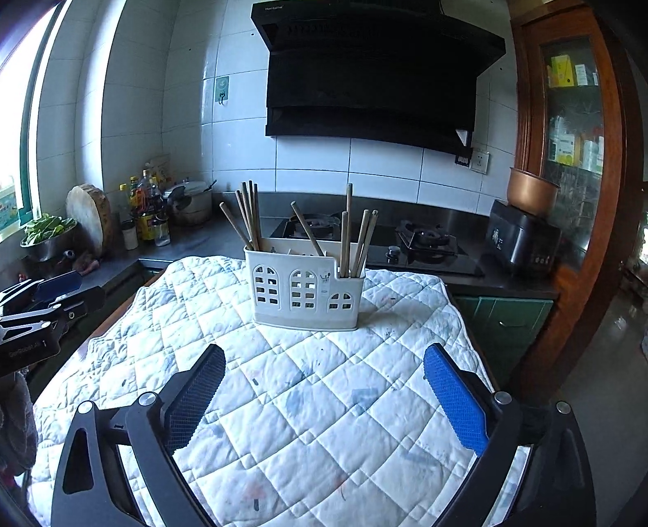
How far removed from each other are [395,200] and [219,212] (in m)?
0.839

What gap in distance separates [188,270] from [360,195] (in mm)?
798

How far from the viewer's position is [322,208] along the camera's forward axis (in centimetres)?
112.7

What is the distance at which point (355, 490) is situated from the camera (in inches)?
7.27

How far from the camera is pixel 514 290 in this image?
65.6 cm

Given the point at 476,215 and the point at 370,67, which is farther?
the point at 476,215

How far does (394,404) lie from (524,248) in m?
0.754

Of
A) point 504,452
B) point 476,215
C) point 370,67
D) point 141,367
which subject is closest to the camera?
point 504,452

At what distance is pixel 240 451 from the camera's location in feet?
0.721

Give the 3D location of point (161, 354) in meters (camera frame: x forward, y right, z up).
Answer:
(0.340, -0.274, -0.148)

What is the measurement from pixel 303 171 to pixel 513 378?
4.489 ft

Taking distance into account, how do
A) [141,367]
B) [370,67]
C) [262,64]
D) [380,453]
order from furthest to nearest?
[262,64] > [370,67] > [141,367] > [380,453]

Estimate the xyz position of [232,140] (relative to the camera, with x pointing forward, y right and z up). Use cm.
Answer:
(103.5, -42.7, 58.4)

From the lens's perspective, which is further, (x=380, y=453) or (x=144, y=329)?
(x=144, y=329)

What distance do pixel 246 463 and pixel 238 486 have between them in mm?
32

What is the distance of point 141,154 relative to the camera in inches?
35.52

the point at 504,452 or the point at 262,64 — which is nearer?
the point at 504,452

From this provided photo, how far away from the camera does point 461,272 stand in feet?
2.387

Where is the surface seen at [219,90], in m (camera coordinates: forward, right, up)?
(0.922, -0.494, 0.837)

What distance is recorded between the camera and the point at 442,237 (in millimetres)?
868

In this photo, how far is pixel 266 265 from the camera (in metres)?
0.388

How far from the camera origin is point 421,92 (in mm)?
804

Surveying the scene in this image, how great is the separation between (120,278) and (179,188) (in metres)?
0.451
